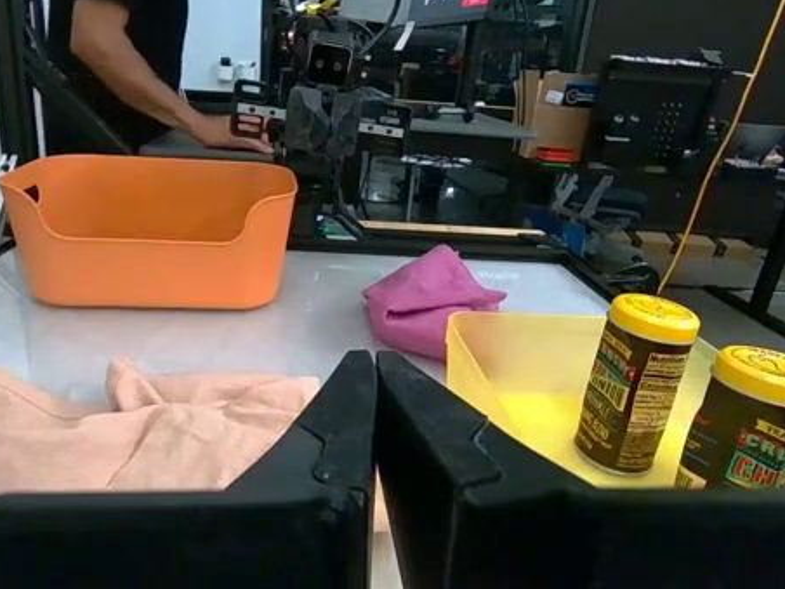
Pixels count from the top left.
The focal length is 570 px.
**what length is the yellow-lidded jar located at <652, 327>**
I'd say 11.4 centimetres.

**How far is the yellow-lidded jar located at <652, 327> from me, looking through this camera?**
It's 32.6 centimetres away.

